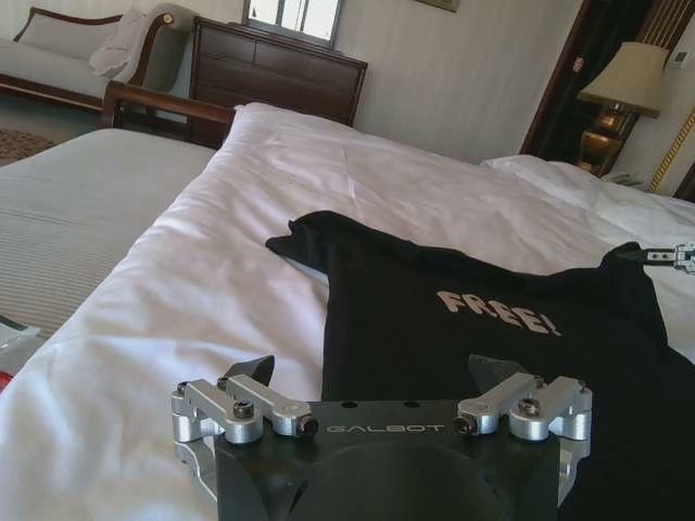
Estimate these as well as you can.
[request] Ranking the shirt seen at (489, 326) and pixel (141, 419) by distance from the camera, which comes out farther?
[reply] shirt seen at (489, 326)
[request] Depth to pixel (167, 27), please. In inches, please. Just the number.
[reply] 102.7
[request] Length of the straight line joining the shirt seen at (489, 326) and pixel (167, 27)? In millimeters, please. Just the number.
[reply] 2905
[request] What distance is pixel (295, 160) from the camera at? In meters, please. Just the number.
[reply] 1.016
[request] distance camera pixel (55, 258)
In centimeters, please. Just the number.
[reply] 71.2
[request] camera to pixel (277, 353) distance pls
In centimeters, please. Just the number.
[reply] 37.4
